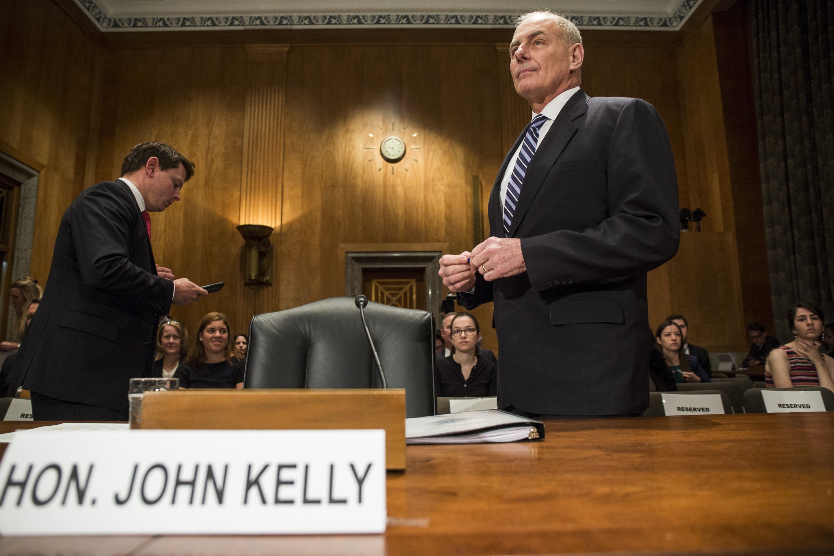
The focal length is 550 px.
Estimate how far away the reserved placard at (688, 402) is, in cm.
262.7
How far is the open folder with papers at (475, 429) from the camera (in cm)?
75.0
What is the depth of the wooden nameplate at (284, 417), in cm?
53.0
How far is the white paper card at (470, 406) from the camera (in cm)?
257.0
